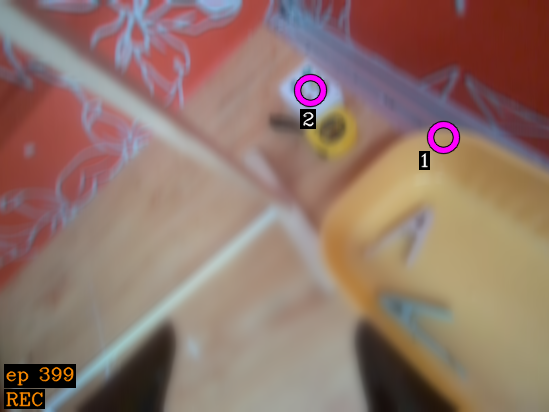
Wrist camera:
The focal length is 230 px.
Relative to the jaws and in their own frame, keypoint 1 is 15.2 cm to the right, 4.5 cm up and 14.1 cm forward.
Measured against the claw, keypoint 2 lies right.
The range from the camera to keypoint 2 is 32.0 cm.
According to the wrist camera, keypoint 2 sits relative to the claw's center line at 7.3 cm up.
